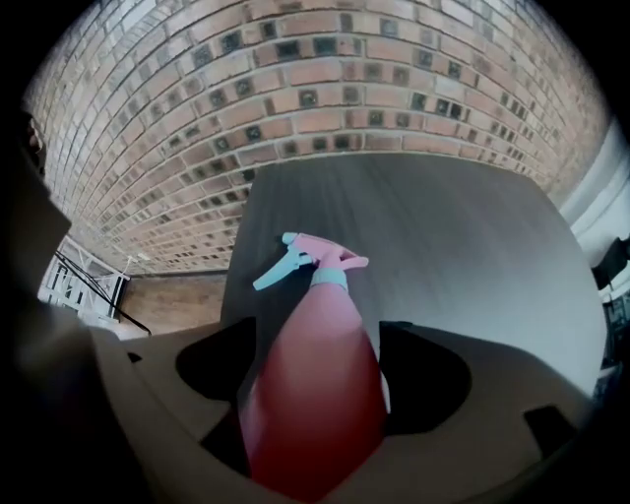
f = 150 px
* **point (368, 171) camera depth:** 0.27 m
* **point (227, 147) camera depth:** 0.34 m
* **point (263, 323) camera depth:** 0.14 m
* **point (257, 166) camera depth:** 0.41 m
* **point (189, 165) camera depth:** 0.36 m
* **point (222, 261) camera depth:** 0.88 m
